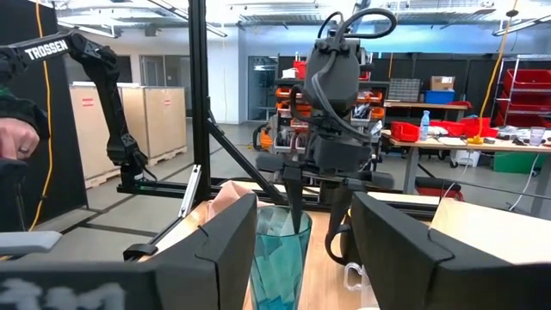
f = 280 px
What forward advance puts the fingertips level with the handle at pixel (350, 266)?

I'd say 27.9 cm.

How much should the hand move up or down, in its own frame, to line up with the teal tumbler at pixel (281, 244)?

Looks like 15.7 cm down.

sideways + vertical offset from gripper axis to the handle at pixel (350, 266)

11.4 cm to the right and 28.4 cm down.

